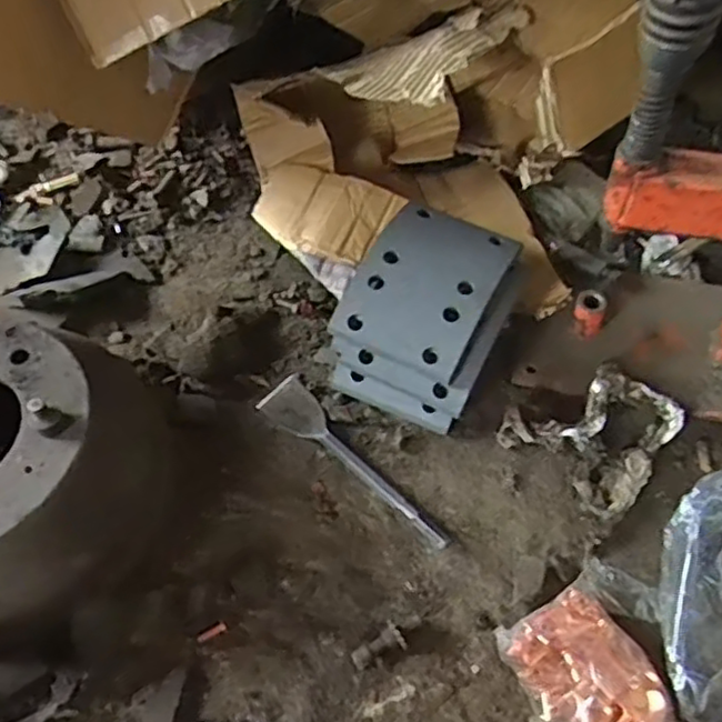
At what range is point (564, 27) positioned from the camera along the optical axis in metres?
0.747

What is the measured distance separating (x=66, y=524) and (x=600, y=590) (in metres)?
0.454

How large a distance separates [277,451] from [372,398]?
11.0cm

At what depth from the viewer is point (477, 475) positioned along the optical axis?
720mm

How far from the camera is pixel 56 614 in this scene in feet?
1.964

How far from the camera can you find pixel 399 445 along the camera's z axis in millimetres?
737

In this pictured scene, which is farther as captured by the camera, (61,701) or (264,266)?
(264,266)

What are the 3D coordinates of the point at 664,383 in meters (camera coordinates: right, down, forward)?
(0.301, 0.023, 0.732)

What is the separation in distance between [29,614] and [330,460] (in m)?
0.293

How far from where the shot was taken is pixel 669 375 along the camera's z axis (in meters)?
0.747

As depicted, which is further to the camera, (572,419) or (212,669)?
(572,419)

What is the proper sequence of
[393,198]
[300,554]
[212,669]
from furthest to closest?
[393,198] → [300,554] → [212,669]

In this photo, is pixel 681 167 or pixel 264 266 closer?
pixel 681 167

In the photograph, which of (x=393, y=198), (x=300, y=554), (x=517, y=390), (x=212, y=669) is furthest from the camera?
(x=393, y=198)

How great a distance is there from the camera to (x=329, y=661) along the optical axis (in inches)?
24.99

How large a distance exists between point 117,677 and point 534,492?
0.414 meters

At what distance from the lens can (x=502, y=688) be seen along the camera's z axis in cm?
61.2

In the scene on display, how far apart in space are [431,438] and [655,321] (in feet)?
0.933

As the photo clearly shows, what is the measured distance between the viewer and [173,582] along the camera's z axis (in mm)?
680

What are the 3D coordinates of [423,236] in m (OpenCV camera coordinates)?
(0.064, -0.128, 0.755)

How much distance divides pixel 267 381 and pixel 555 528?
0.327 meters

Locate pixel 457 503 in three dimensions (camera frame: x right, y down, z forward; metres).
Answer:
(0.092, 0.136, 0.704)

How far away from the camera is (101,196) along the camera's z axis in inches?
36.79
